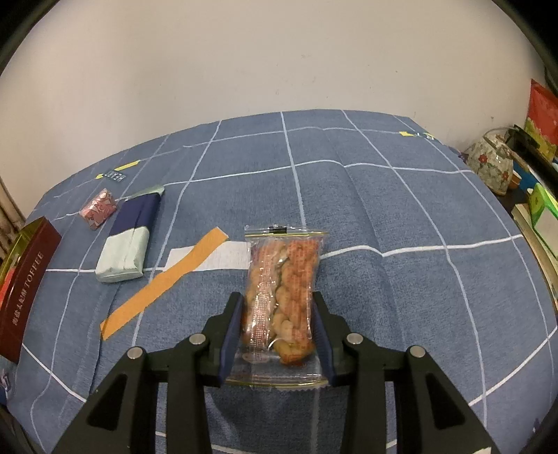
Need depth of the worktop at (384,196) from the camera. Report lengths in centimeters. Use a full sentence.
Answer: Measured from the camera, the worktop at (384,196) is 18.5 cm away.
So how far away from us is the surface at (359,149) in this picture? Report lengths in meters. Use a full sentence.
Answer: The surface at (359,149) sits 0.251 m from the camera.
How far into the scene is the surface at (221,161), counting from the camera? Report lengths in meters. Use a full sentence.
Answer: Seen from the camera, the surface at (221,161) lies at a depth of 0.262 m.
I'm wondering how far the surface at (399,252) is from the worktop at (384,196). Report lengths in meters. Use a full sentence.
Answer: Measured in 3D, the distance from the worktop at (384,196) to the surface at (399,252) is 0.069 m.
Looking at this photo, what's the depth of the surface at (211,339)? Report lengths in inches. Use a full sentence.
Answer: The camera is separated from the surface at (211,339) by 3.0 in.
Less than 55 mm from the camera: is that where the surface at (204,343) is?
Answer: Nope.
